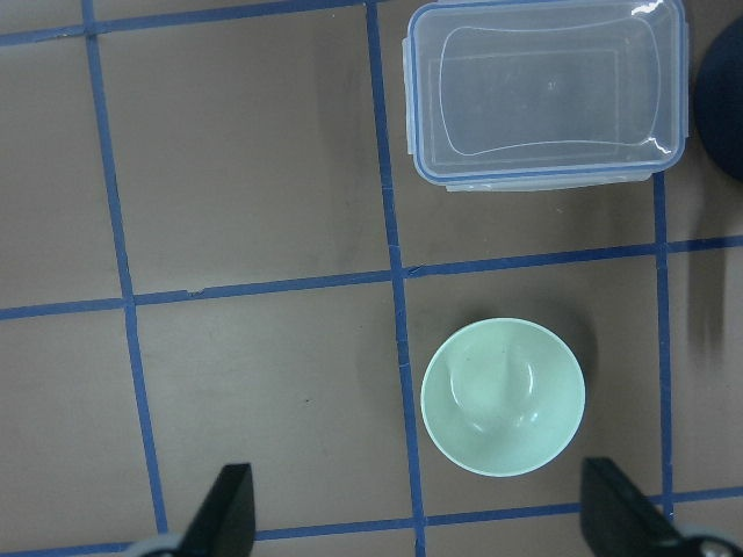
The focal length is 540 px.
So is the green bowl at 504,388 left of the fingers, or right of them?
right

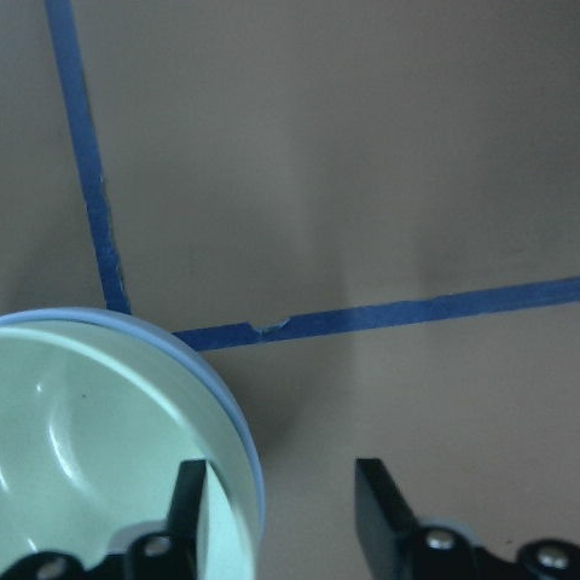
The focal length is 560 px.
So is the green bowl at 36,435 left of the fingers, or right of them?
left

